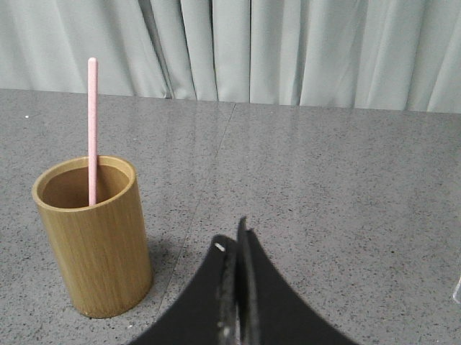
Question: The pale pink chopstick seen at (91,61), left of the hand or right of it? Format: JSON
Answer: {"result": "left"}

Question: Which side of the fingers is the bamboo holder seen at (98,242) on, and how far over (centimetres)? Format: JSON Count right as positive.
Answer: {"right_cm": -10.8}

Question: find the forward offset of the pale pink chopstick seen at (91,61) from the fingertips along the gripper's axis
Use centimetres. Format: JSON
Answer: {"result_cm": 22.4}

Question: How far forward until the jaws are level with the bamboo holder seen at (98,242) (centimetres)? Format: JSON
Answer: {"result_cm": 14.7}

